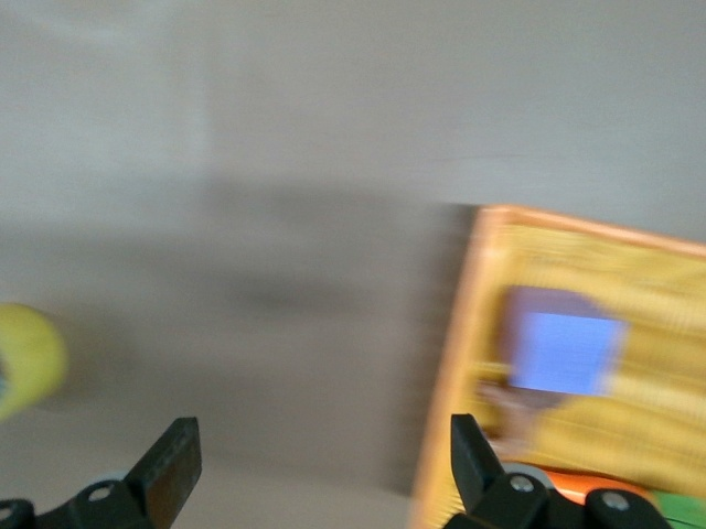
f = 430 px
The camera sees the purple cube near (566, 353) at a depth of 29.7 centimetres.
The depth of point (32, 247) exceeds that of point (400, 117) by 5.8 centimetres.
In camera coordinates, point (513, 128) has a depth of 34.3 centimetres.
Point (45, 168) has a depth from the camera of 39.8 centimetres.
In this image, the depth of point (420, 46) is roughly 34.4 centimetres.
